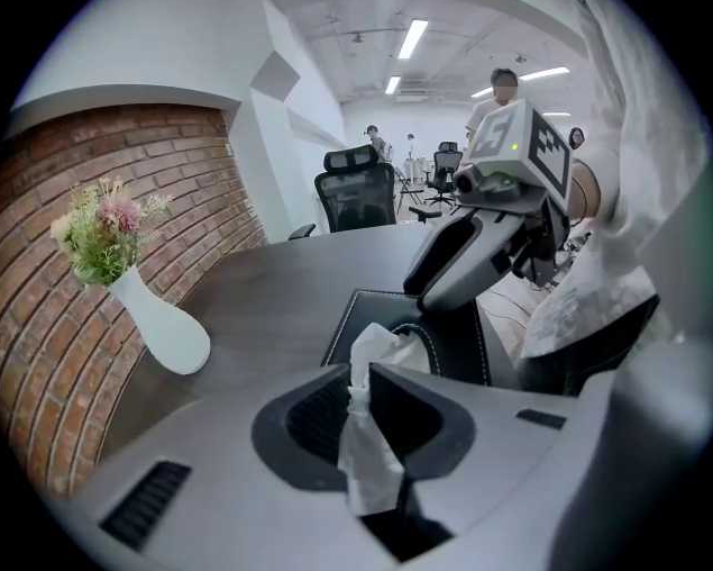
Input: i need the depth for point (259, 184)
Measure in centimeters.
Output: Close to 75.1 cm.
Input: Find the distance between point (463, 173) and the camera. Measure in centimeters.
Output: Somewhere near 12.1 cm.
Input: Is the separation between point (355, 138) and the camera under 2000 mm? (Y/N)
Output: N
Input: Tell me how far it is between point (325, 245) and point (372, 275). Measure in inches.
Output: The distance is about 9.0 in.
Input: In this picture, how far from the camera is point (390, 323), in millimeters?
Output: Approximately 145 mm.
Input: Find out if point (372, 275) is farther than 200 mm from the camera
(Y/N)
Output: Y
